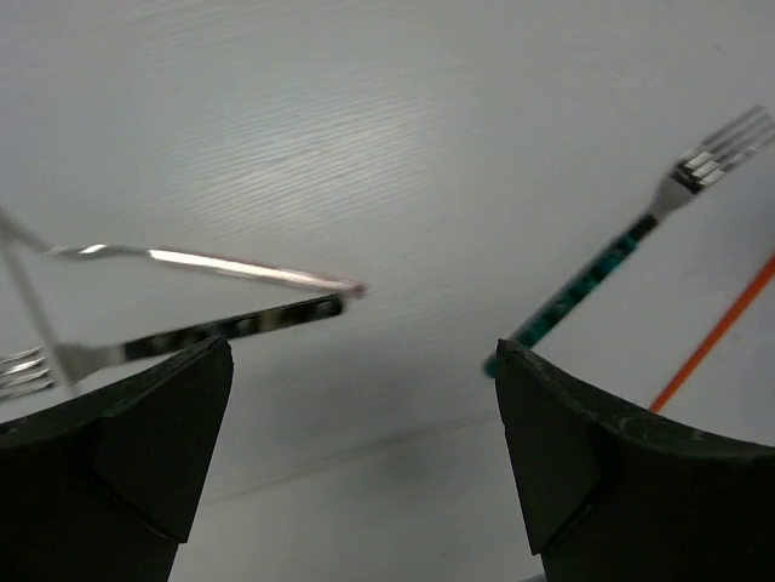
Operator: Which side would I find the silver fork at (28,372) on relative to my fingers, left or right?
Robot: Left.
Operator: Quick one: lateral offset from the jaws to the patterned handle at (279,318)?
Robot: 0.053 m left.
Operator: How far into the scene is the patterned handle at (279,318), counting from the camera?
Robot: 0.278 m.
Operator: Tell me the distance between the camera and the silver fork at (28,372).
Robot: 0.271 m.
